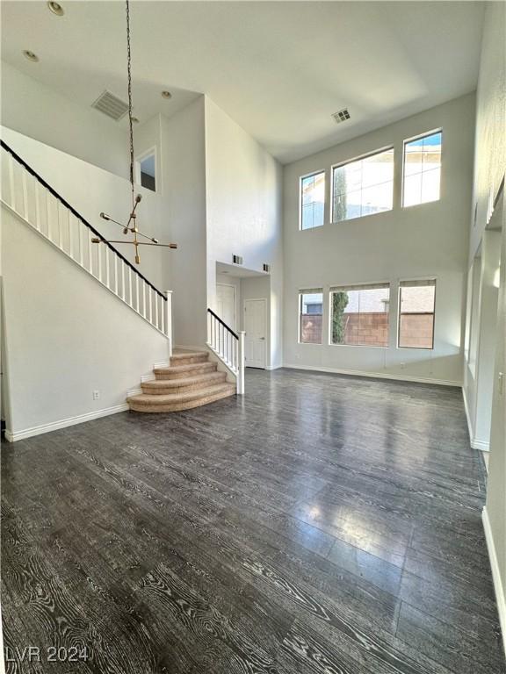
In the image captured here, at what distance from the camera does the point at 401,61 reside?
479cm

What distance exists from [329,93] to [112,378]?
6.65m

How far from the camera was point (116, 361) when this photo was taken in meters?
4.41

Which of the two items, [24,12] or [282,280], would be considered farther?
[282,280]

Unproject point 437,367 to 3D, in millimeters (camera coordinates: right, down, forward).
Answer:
(4009, 660, 6098)

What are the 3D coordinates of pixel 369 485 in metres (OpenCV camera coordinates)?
(1.03, 1.32, 2.49)

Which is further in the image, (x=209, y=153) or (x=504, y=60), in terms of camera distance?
(x=209, y=153)

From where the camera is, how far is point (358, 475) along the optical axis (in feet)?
8.68

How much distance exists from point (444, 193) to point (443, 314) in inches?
101

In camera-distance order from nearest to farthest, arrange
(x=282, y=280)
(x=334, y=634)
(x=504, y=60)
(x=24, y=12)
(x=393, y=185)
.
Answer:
(x=334, y=634), (x=504, y=60), (x=24, y=12), (x=393, y=185), (x=282, y=280)

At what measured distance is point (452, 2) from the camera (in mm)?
3830

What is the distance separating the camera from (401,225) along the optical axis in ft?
21.3

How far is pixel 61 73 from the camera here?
16.6ft

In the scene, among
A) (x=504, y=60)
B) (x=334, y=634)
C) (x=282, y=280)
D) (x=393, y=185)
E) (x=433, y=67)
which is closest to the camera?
(x=334, y=634)

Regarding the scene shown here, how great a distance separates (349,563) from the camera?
1.70 m

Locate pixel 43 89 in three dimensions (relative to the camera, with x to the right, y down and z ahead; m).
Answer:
(-4.03, -4.76, 5.39)

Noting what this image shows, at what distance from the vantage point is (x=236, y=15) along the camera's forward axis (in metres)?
3.98

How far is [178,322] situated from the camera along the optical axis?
6352 millimetres

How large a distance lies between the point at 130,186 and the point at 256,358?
17.4 ft

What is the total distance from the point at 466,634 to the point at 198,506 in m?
1.69

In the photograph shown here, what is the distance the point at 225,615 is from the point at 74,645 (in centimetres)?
69

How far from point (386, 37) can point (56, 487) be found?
7.33 m

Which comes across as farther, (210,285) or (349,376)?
(349,376)
